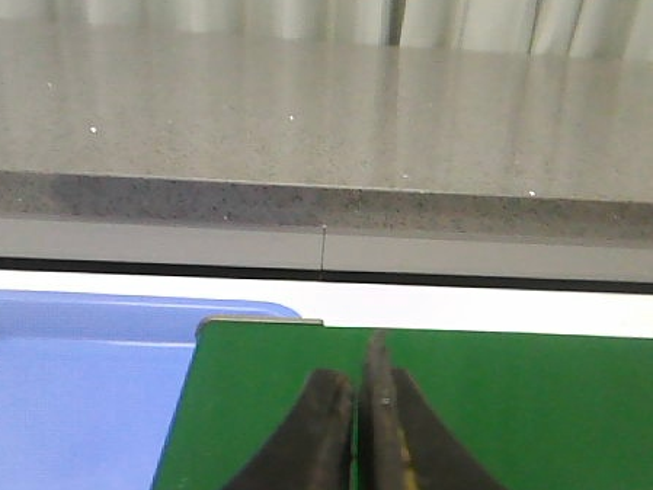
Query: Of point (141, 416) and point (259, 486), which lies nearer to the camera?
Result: point (259, 486)
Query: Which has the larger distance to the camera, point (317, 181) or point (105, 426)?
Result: point (317, 181)
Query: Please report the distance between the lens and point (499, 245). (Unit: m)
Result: 0.625 m
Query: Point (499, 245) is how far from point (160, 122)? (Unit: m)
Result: 0.361 m
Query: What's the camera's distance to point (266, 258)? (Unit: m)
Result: 0.642 m
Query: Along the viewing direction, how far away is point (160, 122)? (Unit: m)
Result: 0.735 m
